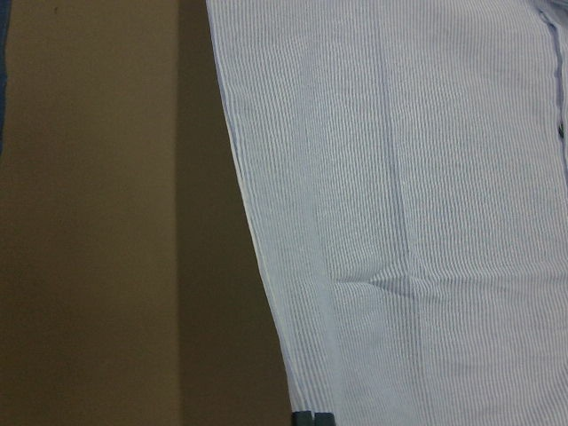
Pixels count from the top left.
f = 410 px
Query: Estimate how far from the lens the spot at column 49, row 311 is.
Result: ~23.2 centimetres.
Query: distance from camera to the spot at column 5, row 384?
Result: ~22.3 centimetres.
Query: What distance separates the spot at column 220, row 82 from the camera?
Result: ~26.4 centimetres.
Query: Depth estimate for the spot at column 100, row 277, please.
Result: ~24.0 centimetres.
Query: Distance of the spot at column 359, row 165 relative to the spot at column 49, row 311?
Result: ~20.8 centimetres.
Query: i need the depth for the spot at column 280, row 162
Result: ~25.9 centimetres.
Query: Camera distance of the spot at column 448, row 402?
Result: ~25.4 centimetres.
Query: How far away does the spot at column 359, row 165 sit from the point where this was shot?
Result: ~27.6 centimetres.
